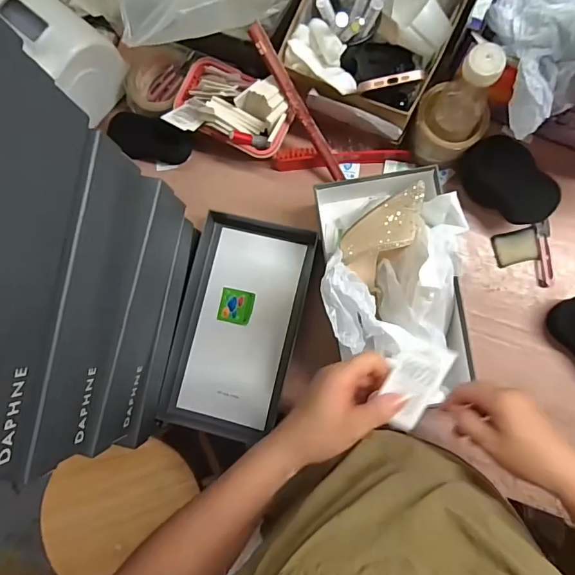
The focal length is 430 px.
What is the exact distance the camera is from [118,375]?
462 millimetres

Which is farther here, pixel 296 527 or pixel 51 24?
pixel 51 24

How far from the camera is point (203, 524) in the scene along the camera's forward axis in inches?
13.97

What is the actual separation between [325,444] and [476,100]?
0.437 m

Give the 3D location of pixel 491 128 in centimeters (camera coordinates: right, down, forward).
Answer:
(26.1, -20.3, 55.2)

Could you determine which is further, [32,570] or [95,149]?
[32,570]

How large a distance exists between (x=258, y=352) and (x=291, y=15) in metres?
0.452

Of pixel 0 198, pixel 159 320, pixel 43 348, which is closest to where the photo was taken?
pixel 0 198

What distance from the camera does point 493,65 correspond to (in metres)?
0.448

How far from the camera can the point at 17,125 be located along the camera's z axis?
0.947 ft

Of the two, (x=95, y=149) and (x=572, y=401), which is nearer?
(x=95, y=149)

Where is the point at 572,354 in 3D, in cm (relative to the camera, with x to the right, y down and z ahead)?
(38.3, 8.9, 57.9)

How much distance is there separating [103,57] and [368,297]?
50.4 cm

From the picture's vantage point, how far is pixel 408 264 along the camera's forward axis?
520 mm

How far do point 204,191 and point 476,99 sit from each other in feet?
1.265

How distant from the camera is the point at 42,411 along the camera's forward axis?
354mm

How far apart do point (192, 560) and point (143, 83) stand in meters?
0.635

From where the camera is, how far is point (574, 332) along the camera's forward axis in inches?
22.58

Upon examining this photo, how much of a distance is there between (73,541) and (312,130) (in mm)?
757

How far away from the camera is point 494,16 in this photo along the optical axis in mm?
510

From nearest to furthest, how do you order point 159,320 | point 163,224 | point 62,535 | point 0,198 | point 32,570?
1. point 0,198
2. point 163,224
3. point 159,320
4. point 62,535
5. point 32,570

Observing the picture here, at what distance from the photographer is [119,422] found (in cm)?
49.3

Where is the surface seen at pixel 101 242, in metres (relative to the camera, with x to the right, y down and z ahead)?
(-0.170, -0.041, 0.394)
